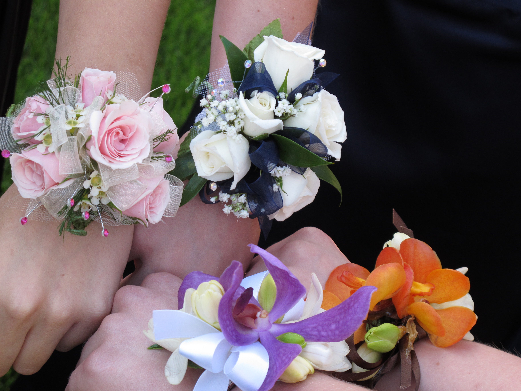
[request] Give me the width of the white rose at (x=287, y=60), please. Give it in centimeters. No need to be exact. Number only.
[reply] 4
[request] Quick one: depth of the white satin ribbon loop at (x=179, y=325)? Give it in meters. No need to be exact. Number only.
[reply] 0.32
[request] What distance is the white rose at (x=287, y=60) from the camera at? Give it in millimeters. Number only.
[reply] 395
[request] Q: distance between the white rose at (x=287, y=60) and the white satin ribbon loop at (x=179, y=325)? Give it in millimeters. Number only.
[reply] 176
